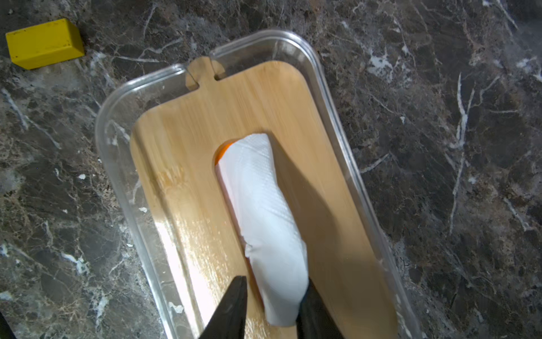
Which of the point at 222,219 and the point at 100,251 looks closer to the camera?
the point at 222,219

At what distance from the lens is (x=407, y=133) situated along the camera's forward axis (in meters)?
0.211

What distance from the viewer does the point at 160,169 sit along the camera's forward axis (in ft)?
0.362

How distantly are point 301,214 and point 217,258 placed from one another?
54mm

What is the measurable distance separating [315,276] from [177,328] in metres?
0.171

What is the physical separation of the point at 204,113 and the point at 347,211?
0.330ft

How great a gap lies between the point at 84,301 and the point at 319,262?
240mm

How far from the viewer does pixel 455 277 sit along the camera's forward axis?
208mm

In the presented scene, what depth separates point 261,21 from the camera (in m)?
0.209

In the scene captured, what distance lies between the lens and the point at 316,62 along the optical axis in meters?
0.208

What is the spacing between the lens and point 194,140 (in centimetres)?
11.2

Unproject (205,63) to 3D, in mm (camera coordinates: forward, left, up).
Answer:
(112, 37, 61)

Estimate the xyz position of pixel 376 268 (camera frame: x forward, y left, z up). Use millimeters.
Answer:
(111, -63, -51)

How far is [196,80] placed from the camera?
0.112 metres

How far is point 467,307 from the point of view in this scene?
20.7cm

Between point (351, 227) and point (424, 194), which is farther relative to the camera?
point (424, 194)

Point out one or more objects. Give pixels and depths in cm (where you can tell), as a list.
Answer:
- clear tissue box (117,123)
- yellow block (43,42): 18.5 cm
